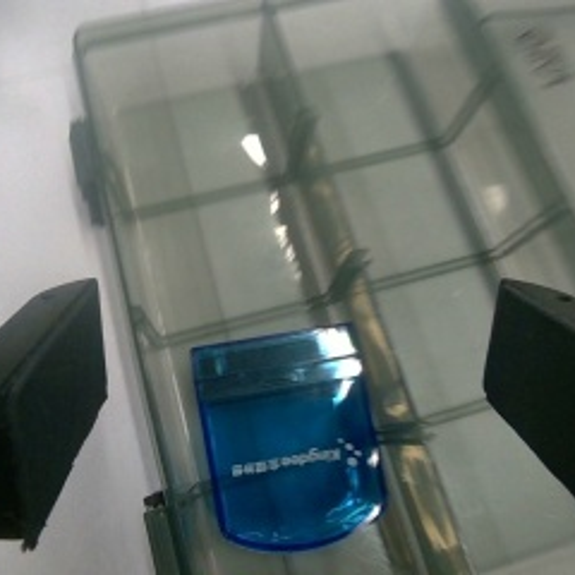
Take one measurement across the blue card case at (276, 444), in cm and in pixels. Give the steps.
True span: about 4.7 cm
Endpoints: (208, 456), (373, 428)
Span in the image = sqrt((373 - 208)^2 + (456 - 428)^2) = 167 px
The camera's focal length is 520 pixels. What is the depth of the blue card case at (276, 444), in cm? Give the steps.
Distance from the camera = focal length * true span / span in the image = 520 * 4.7 / 167 = 14.6 cm
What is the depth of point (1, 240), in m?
0.19
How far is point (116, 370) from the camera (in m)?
0.17
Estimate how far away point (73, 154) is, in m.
0.20
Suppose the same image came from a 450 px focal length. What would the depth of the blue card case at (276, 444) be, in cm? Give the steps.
Distance from the camera = focal length * true span / span in the image = 450 * 4.7 / 167 = 12.7 cm
